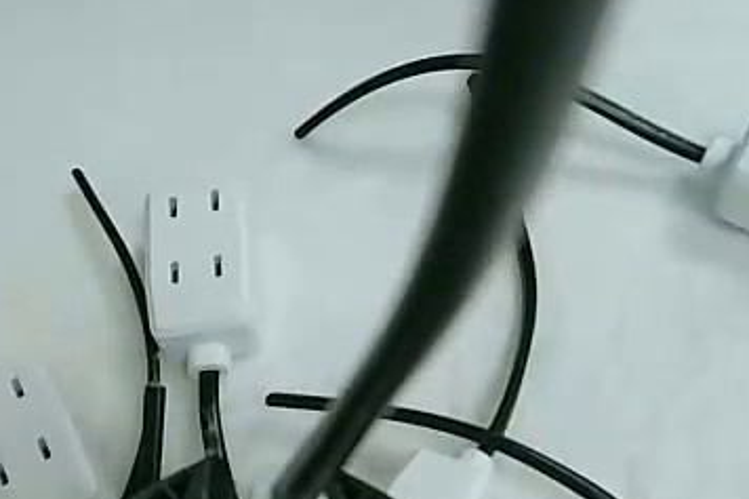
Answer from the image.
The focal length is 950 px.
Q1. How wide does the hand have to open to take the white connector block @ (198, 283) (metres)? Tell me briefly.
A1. A gripper closing on the white connector block @ (198, 283) needs an opening of about 0.028 m.

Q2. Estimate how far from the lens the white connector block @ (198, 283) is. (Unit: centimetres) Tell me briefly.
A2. The range from the camera to the white connector block @ (198, 283) is 24.5 cm.

